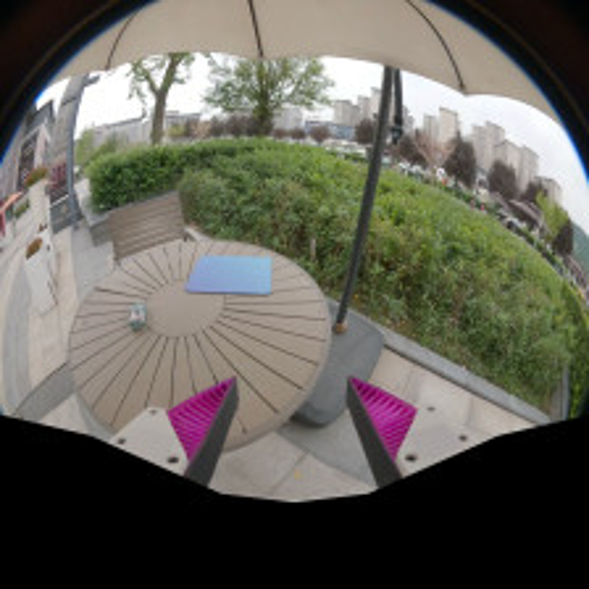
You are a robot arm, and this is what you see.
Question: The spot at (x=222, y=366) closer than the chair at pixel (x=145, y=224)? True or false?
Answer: True.

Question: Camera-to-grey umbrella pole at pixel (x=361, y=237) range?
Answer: 100.7 cm or so.

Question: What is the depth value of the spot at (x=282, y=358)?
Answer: About 49.1 cm.

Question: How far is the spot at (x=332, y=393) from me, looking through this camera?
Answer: Its depth is about 113.5 cm.

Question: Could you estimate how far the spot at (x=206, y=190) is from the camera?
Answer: About 242.7 cm.

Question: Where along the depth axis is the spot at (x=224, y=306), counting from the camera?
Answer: Its depth is about 60.2 cm.

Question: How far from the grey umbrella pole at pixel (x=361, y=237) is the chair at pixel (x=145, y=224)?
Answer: Close to 119.1 cm.

